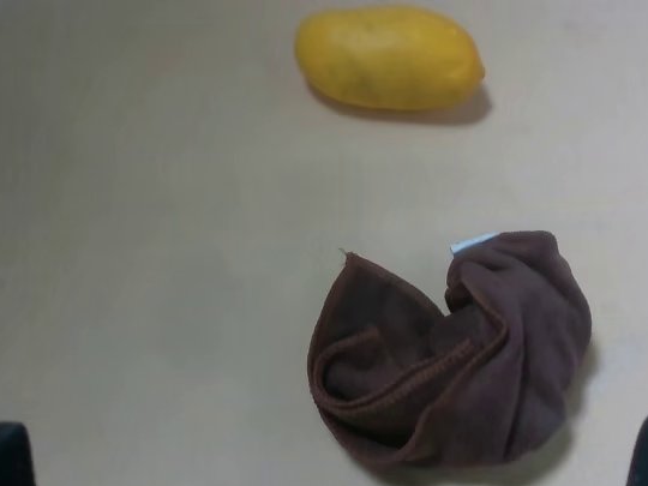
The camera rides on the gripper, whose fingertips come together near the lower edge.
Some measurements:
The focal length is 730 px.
What's the approach distance from the fingertips to the crumpled brown cloth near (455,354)?
Options: 7.3 in | 11.0 in | 16.6 in | 24.9 in

7.3 in

How far to the side of the end effector does the crumpled brown cloth lie?
Options: left by 2.5 in | right by 2.5 in

right by 2.5 in

